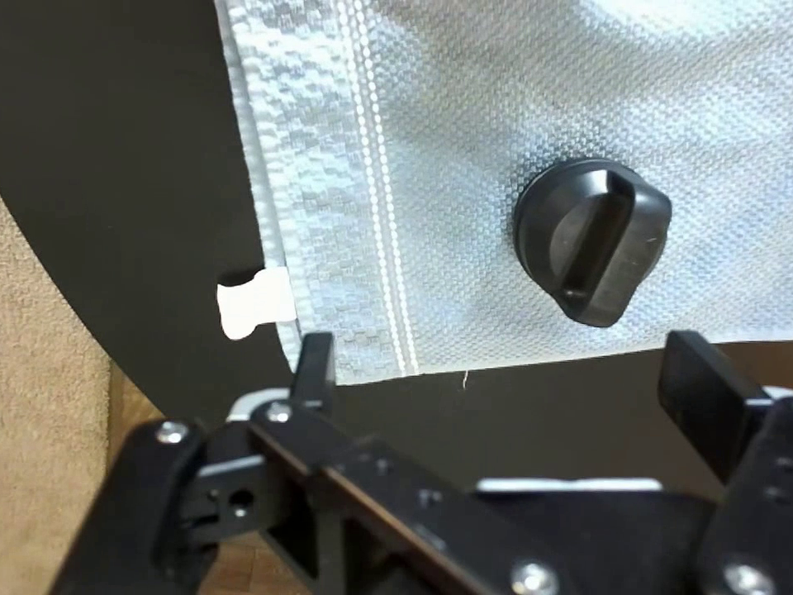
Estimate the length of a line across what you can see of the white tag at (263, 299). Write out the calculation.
True size ~ 4.6 cm
Opposite edges: (220, 315), (292, 290)
Size in pixels = sqrt((292 - 220)**2 + (315 - 290)**2) = 76 px
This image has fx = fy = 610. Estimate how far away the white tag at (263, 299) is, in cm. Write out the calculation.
Depth = focal length * true size / size in pixels = 610 * 4.6 / 76 = 36.9 cm
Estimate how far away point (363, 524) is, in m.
0.087
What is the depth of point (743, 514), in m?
0.079
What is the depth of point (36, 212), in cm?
34.5
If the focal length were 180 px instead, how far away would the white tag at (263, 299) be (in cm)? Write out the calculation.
Depth = focal length * true size / size in pixels = 180 * 4.6 / 76 = 10.9 cm
